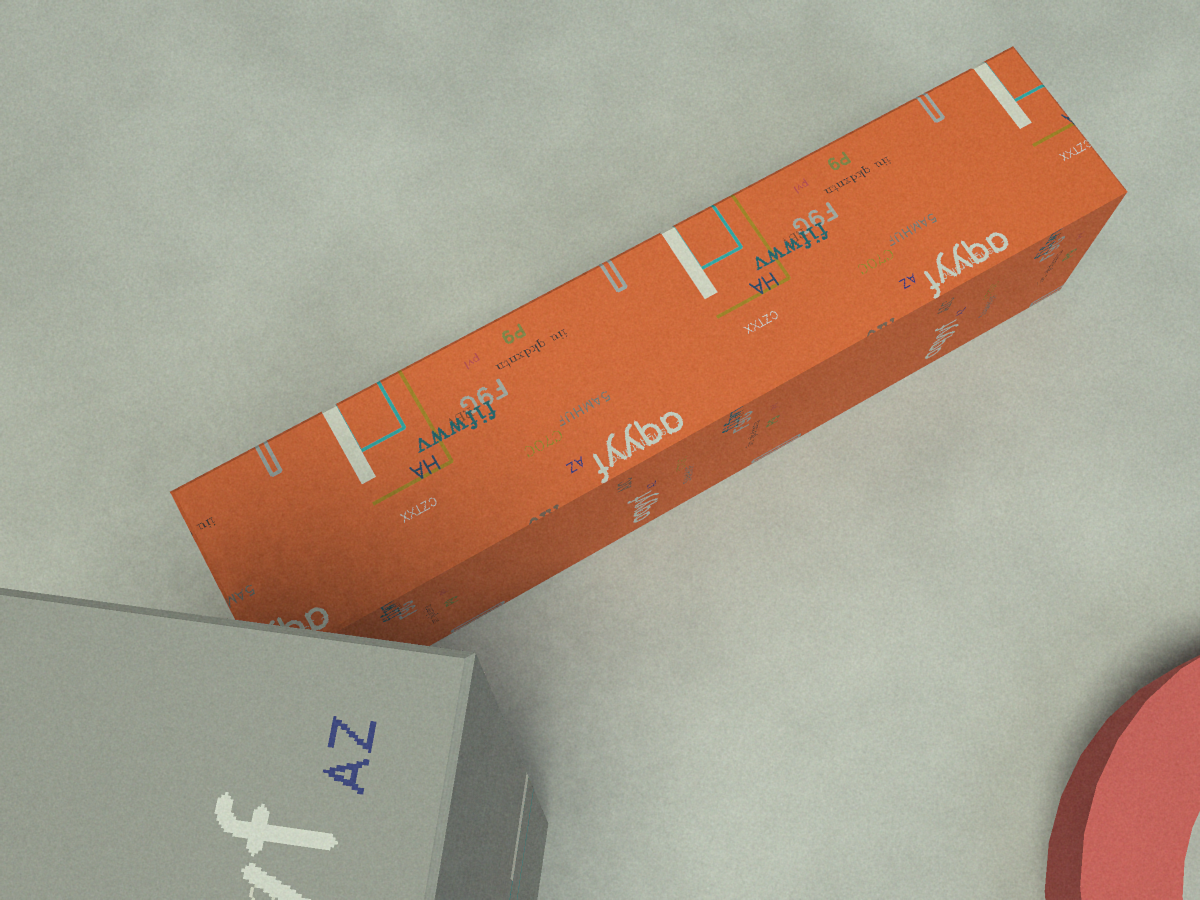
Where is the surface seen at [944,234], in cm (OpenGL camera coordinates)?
(7.0, 4.4, -29.9)

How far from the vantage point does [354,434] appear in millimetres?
285

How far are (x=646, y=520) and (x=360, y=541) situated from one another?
0.07 meters

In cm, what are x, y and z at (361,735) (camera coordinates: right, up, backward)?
(-2.1, -2.5, -13.0)

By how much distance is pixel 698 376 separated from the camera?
289 mm

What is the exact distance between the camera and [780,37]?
371mm

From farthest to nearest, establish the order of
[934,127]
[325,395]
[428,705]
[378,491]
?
1. [325,395]
2. [934,127]
3. [378,491]
4. [428,705]

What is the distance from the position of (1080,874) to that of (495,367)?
14.9cm

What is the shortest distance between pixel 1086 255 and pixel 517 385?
15.0 cm

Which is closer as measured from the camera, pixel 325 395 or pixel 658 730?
pixel 658 730

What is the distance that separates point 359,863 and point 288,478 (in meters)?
0.16

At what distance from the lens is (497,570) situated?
0.30m

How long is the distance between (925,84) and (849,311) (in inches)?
4.01

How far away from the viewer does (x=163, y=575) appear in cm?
32.6

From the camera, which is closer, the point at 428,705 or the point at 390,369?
the point at 428,705

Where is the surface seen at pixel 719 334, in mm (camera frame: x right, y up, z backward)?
(24, 23, -292)

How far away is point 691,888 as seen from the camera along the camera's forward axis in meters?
0.30

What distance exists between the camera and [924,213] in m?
0.30

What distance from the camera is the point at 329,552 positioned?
27.7 centimetres

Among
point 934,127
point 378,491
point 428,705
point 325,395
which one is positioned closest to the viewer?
point 428,705

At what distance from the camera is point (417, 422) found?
286 millimetres

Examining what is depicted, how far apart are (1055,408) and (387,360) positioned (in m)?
0.15

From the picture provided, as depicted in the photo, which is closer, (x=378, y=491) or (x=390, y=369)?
(x=378, y=491)
